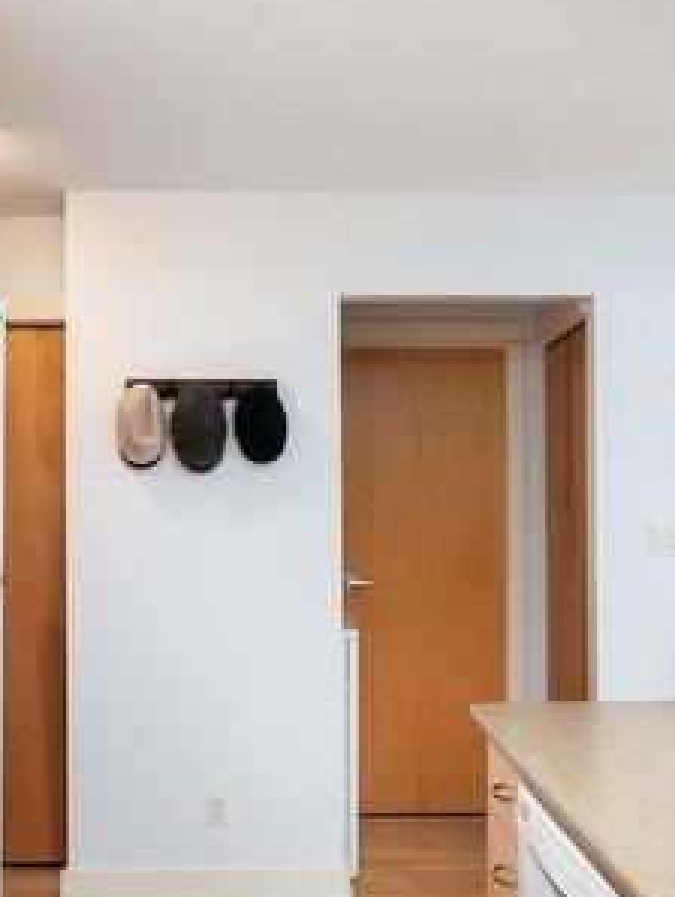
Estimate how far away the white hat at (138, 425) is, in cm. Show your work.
Endpoints: (140, 381), (143, 469)
Physical size: about 28.8 cm
Size in the image = sqrt((143 - 140)^2 + (469 - 381)^2) = 88 px
Focal length: about 990 px
Distance = focal length * physical size / size in the image = 990 * 28.8 / 88 = 324.0 cm
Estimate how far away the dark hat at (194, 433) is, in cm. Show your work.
Endpoints: (197, 382), (197, 473)
Physical size: about 29.9 cm
Size in the image = 473 - 382 = 91 px
Distance = focal length * physical size / size in the image = 990 * 29.9 / 91 = 325.3 cm
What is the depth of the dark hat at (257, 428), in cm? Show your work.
Endpoints: (262, 382), (263, 465)
Physical size: about 27.2 cm
Size in the image = sqrt((263 - 262)^2 + (465 - 382)^2) = 83 px
Distance = focal length * physical size / size in the image = 990 * 27.2 / 83 = 324.4 cm
